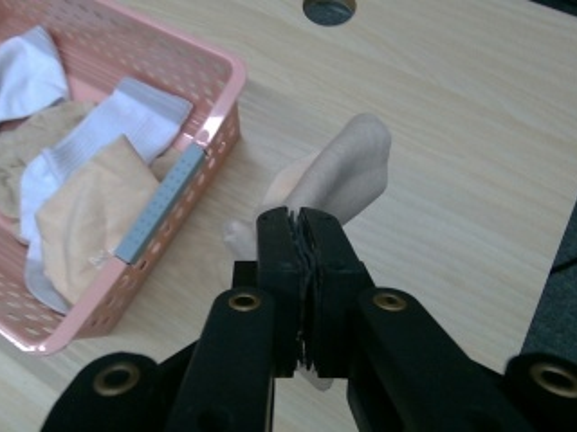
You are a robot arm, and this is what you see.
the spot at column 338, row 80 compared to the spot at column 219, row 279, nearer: the spot at column 219, row 279
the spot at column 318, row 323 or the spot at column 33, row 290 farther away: the spot at column 33, row 290
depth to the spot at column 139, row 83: 323 millimetres
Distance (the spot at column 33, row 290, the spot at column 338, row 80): 291 millimetres
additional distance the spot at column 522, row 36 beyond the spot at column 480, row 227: 52 millimetres
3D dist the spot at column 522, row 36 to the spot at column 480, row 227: 184 millimetres
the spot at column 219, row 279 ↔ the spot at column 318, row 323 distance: 217 millimetres
